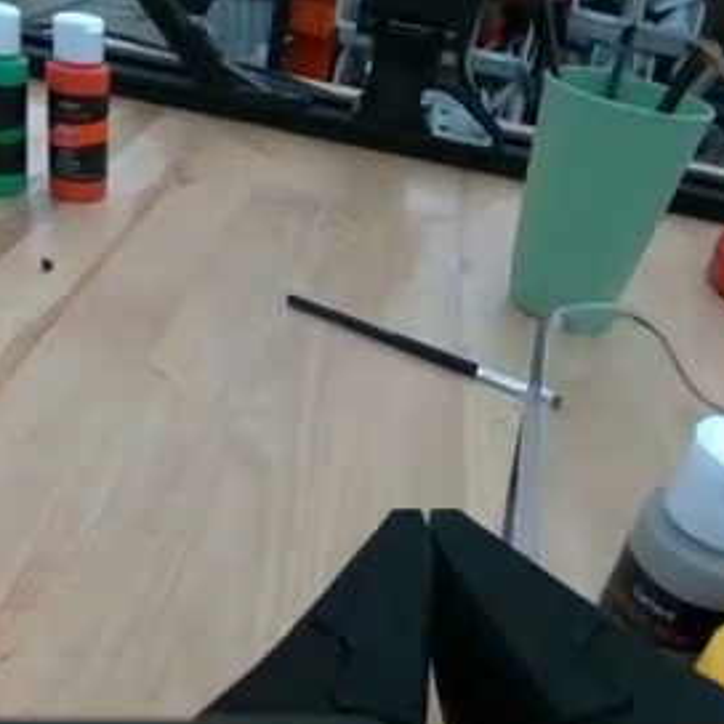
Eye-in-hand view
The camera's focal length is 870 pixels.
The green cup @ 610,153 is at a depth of 42.2 centimeters.
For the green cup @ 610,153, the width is 7.2 centimeters.
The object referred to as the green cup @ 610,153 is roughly 12.1 centimeters long.
